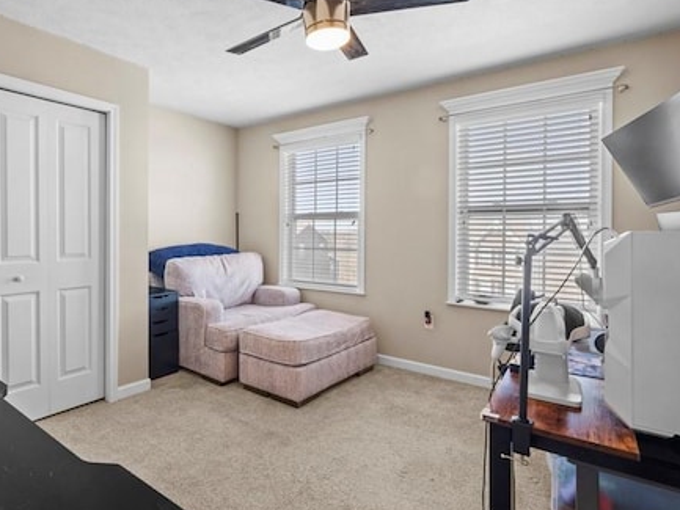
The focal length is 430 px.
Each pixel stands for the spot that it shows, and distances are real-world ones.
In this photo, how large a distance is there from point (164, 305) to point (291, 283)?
5.03ft

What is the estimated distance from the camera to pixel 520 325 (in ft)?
4.49

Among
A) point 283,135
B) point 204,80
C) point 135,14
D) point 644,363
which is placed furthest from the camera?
point 283,135

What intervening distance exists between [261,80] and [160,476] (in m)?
2.90

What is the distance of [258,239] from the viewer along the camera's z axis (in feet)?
15.9

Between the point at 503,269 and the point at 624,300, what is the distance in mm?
2494

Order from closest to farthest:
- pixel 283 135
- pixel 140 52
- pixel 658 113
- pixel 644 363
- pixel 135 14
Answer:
pixel 644 363
pixel 658 113
pixel 135 14
pixel 140 52
pixel 283 135

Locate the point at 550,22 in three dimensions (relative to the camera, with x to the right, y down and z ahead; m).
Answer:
(1.25, -1.41, 2.75)

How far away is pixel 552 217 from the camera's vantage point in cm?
338

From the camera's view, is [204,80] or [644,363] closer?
[644,363]

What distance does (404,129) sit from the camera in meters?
3.89

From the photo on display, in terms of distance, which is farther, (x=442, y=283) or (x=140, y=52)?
(x=442, y=283)

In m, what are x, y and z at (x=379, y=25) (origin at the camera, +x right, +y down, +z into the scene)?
(0.23, -1.42, 2.65)

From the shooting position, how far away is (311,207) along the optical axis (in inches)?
178

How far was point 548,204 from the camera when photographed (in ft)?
11.0

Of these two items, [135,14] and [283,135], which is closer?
[135,14]

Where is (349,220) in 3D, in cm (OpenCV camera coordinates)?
(7, -35, 429)

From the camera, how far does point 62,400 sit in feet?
8.79

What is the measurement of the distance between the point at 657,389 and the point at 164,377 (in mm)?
3295

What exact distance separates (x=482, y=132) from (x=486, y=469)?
8.09 ft

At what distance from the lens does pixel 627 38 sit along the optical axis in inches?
119

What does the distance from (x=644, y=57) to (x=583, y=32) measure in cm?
47

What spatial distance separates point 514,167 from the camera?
11.4 ft
